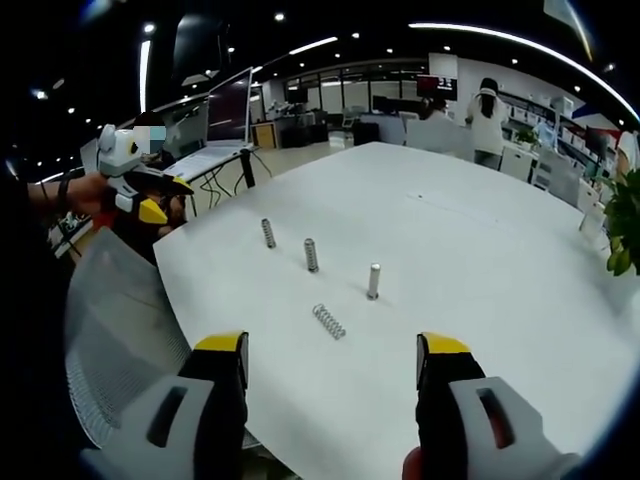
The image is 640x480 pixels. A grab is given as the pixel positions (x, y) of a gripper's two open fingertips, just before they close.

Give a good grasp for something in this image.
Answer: [[259, 239], [277, 229]]

